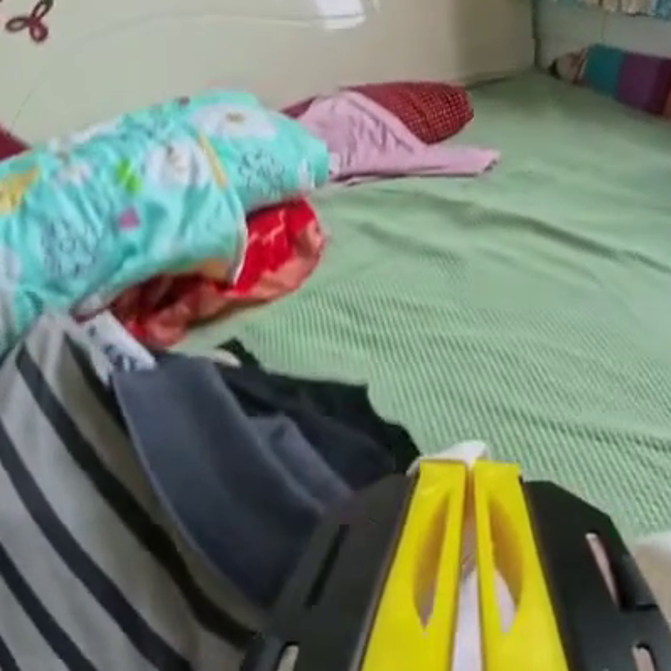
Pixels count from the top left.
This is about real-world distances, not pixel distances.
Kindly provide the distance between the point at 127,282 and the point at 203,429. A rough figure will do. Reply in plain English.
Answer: Measured in 3D, the distance from the point at 127,282 to the point at 203,429 is 0.35 m.
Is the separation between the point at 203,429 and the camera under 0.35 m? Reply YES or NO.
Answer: YES
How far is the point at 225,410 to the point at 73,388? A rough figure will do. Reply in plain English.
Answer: The distance from the point at 225,410 to the point at 73,388 is 0.11 m.
